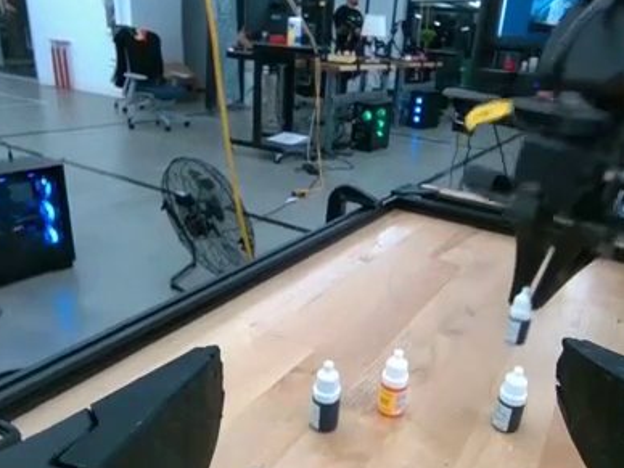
> With depth held fixed, what translation aligns the gripper with the small food coloring bottle at (396, 365)?
right by 0.029 metres, down by 0.134 metres
> Tell me how far the end effector's fingertips are from the tiny white-capped bottle at (521, 309).
about 0.349 metres
> Can you tell how far the small food coloring bottle at (396, 365) is from the camera?
about 0.362 metres
